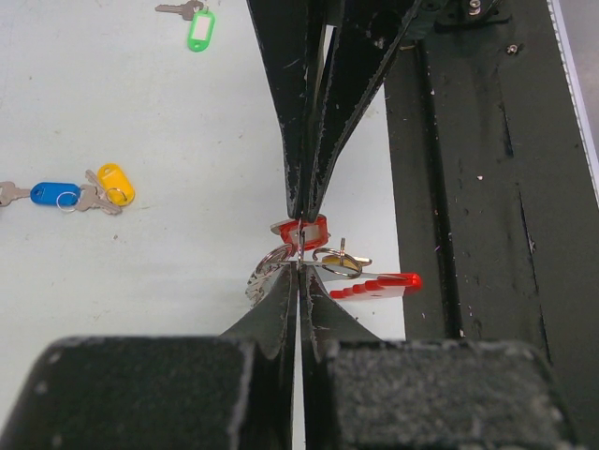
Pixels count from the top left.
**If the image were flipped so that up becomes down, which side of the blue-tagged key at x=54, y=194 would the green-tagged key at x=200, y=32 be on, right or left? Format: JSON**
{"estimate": "right"}

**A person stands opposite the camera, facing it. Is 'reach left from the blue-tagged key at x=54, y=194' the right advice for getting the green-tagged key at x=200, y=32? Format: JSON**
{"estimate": "yes"}

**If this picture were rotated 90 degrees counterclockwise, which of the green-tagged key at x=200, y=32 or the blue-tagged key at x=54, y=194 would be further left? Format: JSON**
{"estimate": "the green-tagged key"}

